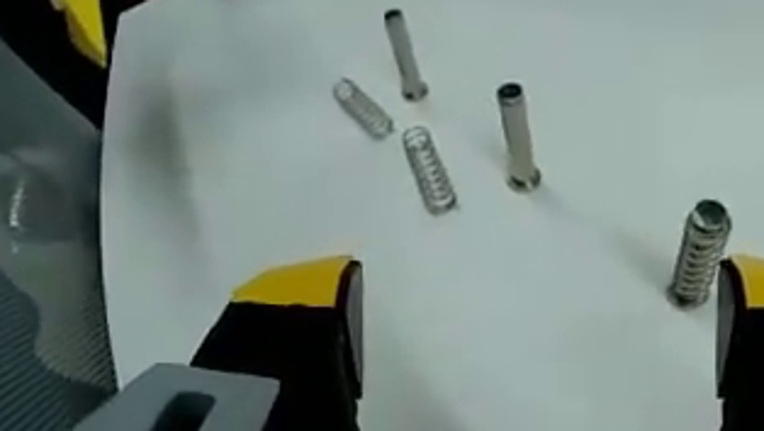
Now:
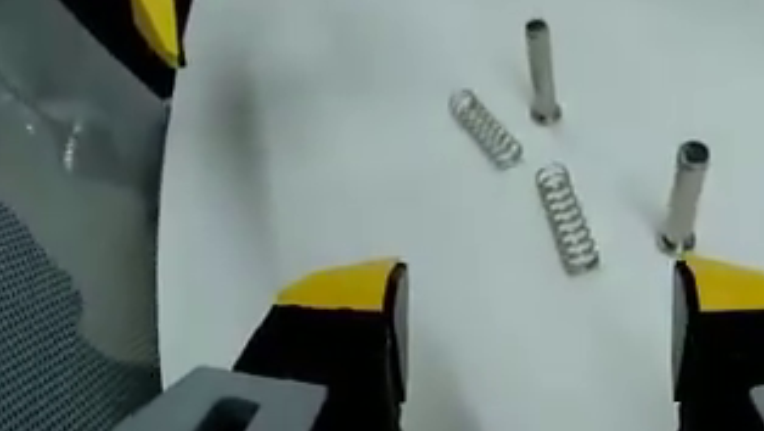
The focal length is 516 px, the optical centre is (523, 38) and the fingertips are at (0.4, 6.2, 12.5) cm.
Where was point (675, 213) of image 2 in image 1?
[512, 151]
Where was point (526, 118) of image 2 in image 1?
[398, 97]
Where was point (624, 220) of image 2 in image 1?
[480, 168]
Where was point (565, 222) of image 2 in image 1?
[429, 175]
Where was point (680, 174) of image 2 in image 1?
[503, 112]
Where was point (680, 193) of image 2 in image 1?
[509, 131]
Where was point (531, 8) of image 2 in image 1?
[396, 3]
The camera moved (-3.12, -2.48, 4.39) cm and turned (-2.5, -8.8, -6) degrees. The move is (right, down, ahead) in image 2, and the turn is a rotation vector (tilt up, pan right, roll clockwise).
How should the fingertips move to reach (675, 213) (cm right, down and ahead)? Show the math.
Same point in image 1: (512, 151)
Lens distortion: too large to triangulate
Estimated depth ~ 18.4 cm
Right of the camera ~ 5.8 cm
Down from the camera ~ 6.7 cm
Offset = (right, down, depth) - fingertips = (5.8, 6.7, 18.4) - (0.4, 6.2, 12.5) = (5.4, 0.5, 5.9) cm
Is that point where the fingertips would close? no
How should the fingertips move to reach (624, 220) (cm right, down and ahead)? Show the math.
Same point in image 1: (480, 168)
Lens distortion: too large to triangulate
Estimated depth ~ 21.5 cm
Right of the camera ~ 4.5 cm
Down from the camera ~ 8.1 cm
Offset = (right, down, depth) - fingertips = (4.5, 8.1, 21.5) - (0.4, 6.2, 12.5) = (4.1, 1.9, 9.0) cm
Is that point where the fingertips would close? no
